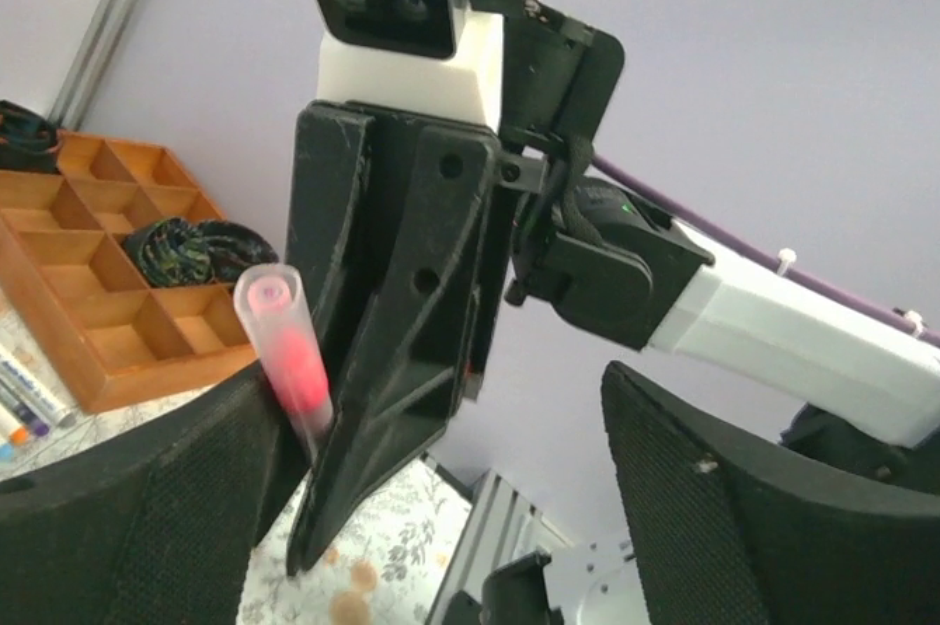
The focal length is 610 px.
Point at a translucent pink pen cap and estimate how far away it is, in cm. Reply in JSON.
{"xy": [267, 294], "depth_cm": 11.4}
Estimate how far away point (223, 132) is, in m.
0.763
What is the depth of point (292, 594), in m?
0.481
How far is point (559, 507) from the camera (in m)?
0.787
